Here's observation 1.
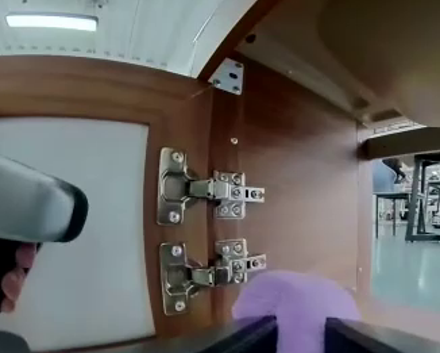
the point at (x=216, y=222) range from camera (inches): 7.9
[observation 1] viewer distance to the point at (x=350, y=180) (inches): 12.5
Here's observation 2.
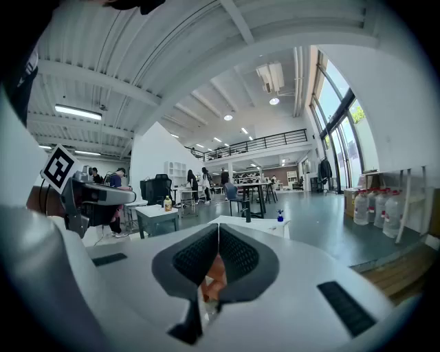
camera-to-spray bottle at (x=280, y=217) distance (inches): 17.7
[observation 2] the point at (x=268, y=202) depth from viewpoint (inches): 134.4
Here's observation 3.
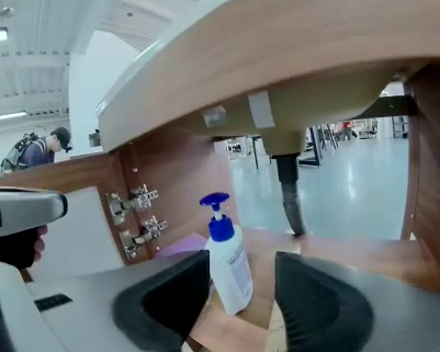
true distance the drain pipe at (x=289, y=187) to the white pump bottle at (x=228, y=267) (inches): 6.8
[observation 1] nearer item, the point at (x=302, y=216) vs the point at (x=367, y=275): point at (x=302, y=216)
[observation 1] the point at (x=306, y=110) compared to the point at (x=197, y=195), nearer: point at (x=197, y=195)
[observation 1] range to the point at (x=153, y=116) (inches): 7.4
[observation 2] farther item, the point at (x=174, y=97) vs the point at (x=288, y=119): point at (x=288, y=119)
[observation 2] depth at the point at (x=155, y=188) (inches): 92.6
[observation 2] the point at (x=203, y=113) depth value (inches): 280.8
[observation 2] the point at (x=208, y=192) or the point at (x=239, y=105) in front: point at (x=208, y=192)
